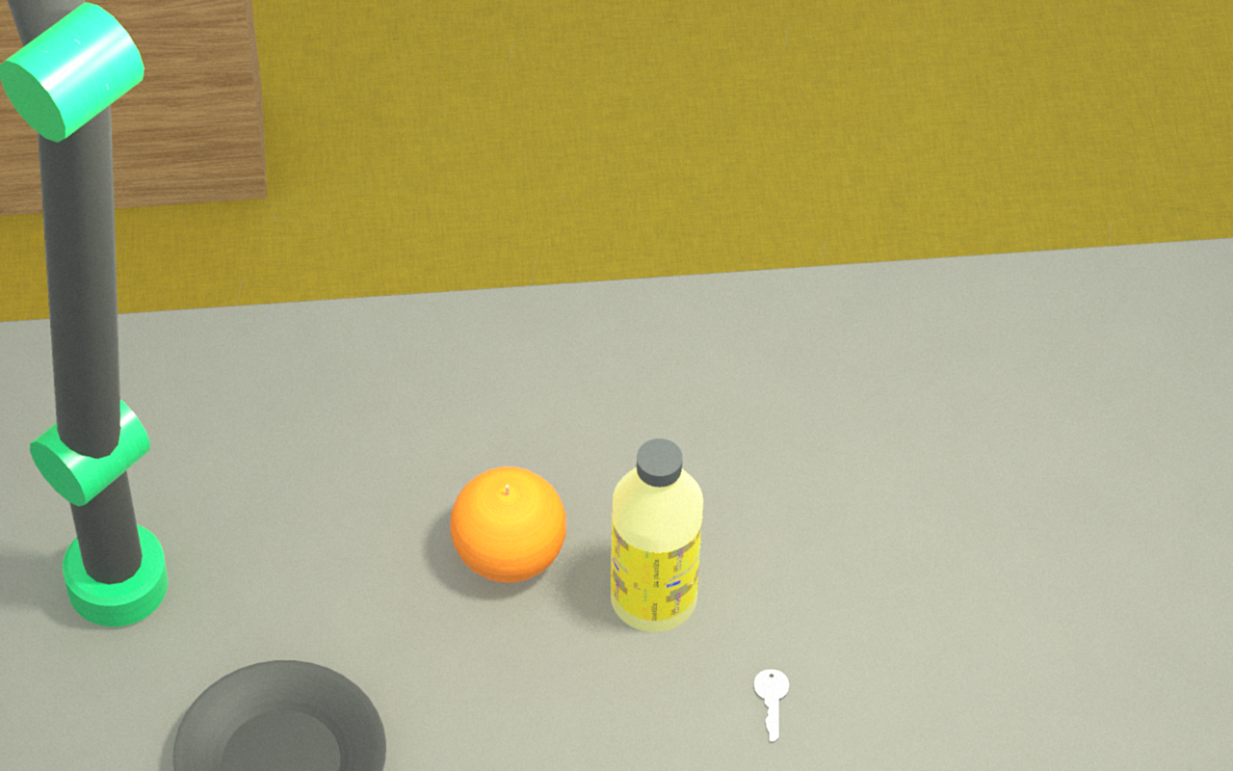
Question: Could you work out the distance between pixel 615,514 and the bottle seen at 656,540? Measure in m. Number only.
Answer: 0.03

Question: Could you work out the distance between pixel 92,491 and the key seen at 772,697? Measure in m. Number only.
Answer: 0.48

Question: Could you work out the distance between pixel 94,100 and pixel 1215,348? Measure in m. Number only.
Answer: 0.97

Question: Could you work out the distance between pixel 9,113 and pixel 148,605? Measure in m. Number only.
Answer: 1.34

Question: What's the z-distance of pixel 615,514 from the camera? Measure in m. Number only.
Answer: 2.16

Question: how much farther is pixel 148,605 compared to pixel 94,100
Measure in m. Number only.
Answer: 0.47

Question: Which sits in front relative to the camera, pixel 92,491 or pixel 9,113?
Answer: pixel 92,491

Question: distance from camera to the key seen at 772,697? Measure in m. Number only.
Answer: 2.21

